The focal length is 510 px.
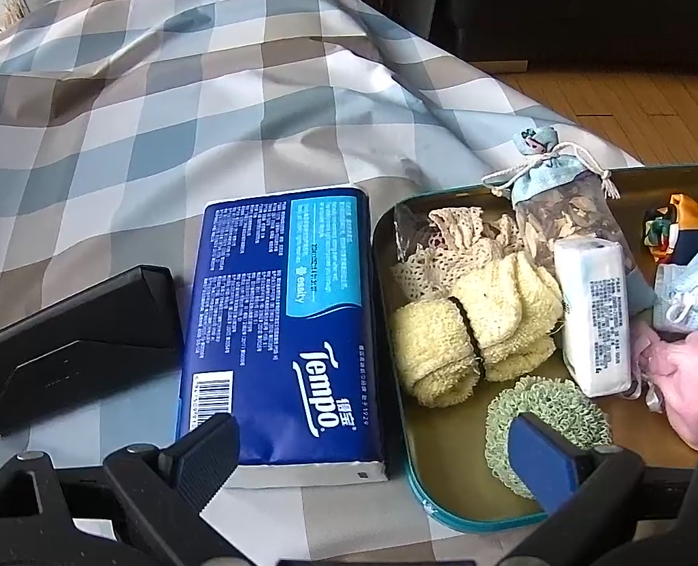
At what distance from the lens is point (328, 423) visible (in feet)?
0.70

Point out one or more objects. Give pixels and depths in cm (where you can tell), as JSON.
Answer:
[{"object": "blue tempo pack", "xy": [285, 329], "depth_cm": 23.7}, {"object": "checked cloth", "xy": [88, 132], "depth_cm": 44.5}, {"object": "yellow towel", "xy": [480, 327], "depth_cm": 23.7}, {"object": "black case", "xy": [67, 343], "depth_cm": 27.2}, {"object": "green scrunchie", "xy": [543, 411]}]

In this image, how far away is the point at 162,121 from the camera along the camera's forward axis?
43.4 centimetres

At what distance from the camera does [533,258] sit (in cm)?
28.0

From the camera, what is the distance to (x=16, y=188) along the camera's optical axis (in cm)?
41.6

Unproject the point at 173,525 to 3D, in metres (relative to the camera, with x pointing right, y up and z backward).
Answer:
(-0.028, -0.037, -0.069)

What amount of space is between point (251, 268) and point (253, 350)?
1.88 inches

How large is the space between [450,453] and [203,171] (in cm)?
27.5

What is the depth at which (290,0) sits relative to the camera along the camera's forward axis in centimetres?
53.8

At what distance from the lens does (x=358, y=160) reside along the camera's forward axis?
37.5 cm

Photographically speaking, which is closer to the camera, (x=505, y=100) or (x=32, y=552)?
(x=32, y=552)

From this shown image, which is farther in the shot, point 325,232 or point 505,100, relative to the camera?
point 505,100

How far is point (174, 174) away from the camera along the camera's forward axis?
386 millimetres

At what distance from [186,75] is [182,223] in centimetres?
20.0

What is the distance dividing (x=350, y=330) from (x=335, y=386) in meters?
0.03

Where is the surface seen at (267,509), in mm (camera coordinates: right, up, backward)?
(-45, -120, -248)

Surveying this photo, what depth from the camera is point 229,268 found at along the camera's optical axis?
262 millimetres

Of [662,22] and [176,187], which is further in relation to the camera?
[662,22]
